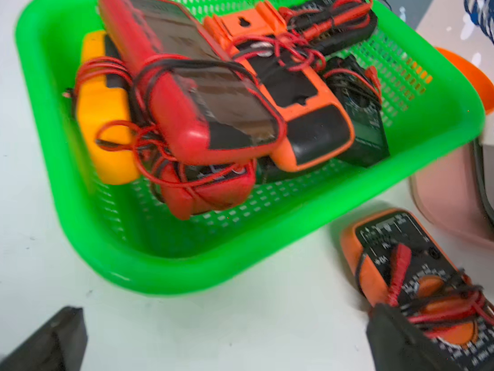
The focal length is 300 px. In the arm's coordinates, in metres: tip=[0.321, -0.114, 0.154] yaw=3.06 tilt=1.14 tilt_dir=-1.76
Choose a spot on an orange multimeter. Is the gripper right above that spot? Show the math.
Orange multimeter: pixel (404, 271)
Going straight down, the gripper lands at: (182, 359)
Error right in the image ≈ 0.156 m
Error up in the image ≈ 0.050 m
Image right, in the arm's axes = (cos(yaw), sin(yaw)) = (cos(3.06), sin(3.06)) = (-0.997, 0.082)
Image up, in the arm's axes = (-sin(yaw), cos(yaw)) = (-0.082, -0.997)
Move = error right * image right + error up * image up = 0.156 * (-0.997, 0.082) + 0.050 * (-0.082, -0.997) = (-0.160, -0.037) m
New position = tip + move = (0.321, -0.114) + (-0.160, -0.037) = (0.161, -0.151) m
Distance to move = sqrt((-0.160)^2 + (-0.037)^2) = 0.164 m
Lined up (within 0.02 m)? 0.164 >= 0.02, so no
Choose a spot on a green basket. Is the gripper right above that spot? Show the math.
Green basket: pixel (419, 116)
Going straight down, the gripper lands at: (182, 359)
Error right in the image ≈ 0.234 m
Error up in the image ≈ 0.207 m
Image right, in the arm's axes = (cos(yaw), sin(yaw)) = (cos(3.06), sin(3.06)) = (-0.997, 0.082)
Image up, in the arm's axes = (-sin(yaw), cos(yaw)) = (-0.082, -0.997)
Move = error right * image right + error up * image up = 0.234 * (-0.997, 0.082) + 0.207 * (-0.082, -0.997) = (-0.250, -0.187) m
New position = tip + move = (0.321, -0.114) + (-0.250, -0.187) = (0.071, -0.301) m
Distance to move = sqrt((-0.250)^2 + (-0.187)^2) = 0.312 m
Lined up (within 0.02 m)? 0.312 >= 0.02, so no
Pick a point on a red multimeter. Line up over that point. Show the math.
Red multimeter: pixel (213, 114)
Going straight down, the gripper lands at: (182, 359)
Error right in the image ≈ -0.004 m
Error up in the image ≈ 0.105 m
Image right, in the arm's axes = (cos(yaw), sin(yaw)) = (cos(3.06), sin(3.06)) = (-0.997, 0.082)
Image up, in the arm's axes = (-sin(yaw), cos(yaw)) = (-0.082, -0.997)
Move = error right * image right + error up * image up = -0.004 * (-0.997, 0.082) + 0.105 * (-0.082, -0.997) = (-0.005, -0.105) m
New position = tip + move = (0.321, -0.114) + (-0.005, -0.105) = (0.316, -0.219) m
Distance to move = sqrt((-0.005)^2 + (-0.105)^2) = 0.105 m
Lined up before moving (within 0.02 m)? 0.105 >= 0.02, so no
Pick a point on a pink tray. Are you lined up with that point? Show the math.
Pink tray: pixel (443, 183)
Going straight down, the gripper lands at: (182, 359)
Error right in the image ≈ 0.281 m
Error up in the image ≈ 0.159 m
Image right, in the arm's axes = (cos(yaw), sin(yaw)) = (cos(3.06), sin(3.06)) = (-0.997, 0.082)
Image up, in the arm's axes = (-sin(yaw), cos(yaw)) = (-0.082, -0.997)
Move = error right * image right + error up * image up = 0.281 * (-0.997, 0.082) + 0.159 * (-0.082, -0.997) = (-0.293, -0.135) m
New position = tip + move = (0.321, -0.114) + (-0.293, -0.135) = (0.028, -0.249) m
Distance to move = sqrt((-0.293)^2 + (-0.135)^2) = 0.323 m
Lined up (within 0.02 m)? 0.323 >= 0.02, so no
